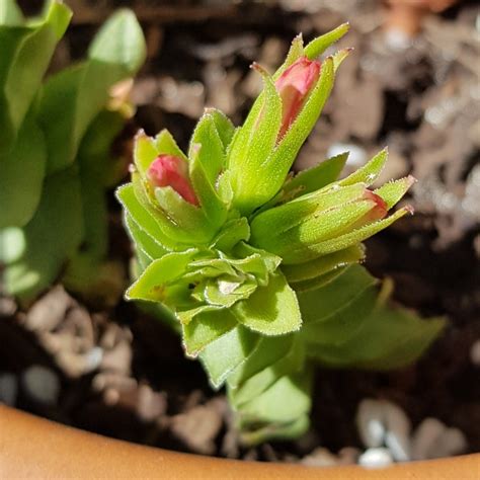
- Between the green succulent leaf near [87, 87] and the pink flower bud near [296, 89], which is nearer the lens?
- the pink flower bud
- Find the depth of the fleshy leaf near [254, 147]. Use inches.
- approx. 6.8 in
